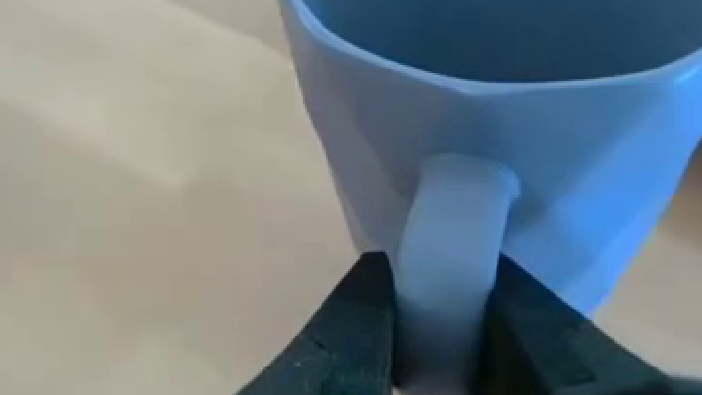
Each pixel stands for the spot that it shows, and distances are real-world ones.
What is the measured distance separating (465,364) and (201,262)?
0.160m

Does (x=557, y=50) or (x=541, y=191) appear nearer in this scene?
(x=541, y=191)

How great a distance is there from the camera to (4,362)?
0.670 ft

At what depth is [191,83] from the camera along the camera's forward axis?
0.949ft

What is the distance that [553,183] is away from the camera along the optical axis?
0.104 m

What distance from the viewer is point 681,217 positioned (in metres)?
0.271

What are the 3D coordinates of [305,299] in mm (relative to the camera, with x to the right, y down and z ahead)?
(-16, 36, 229)

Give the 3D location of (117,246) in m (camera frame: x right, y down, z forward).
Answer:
(-0.084, 0.018, 0.234)

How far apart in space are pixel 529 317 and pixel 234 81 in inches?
9.34

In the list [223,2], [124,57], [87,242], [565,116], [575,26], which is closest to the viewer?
[565,116]

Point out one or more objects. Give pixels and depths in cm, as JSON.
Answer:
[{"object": "handle", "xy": [441, 280], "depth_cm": 8.9}]

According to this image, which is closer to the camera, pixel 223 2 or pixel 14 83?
pixel 14 83

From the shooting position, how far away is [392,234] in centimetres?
11.9

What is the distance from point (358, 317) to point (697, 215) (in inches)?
9.60

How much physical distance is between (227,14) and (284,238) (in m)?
0.139

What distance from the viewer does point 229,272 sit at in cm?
23.2

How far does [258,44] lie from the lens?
31.1 centimetres

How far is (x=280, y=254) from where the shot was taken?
239 mm
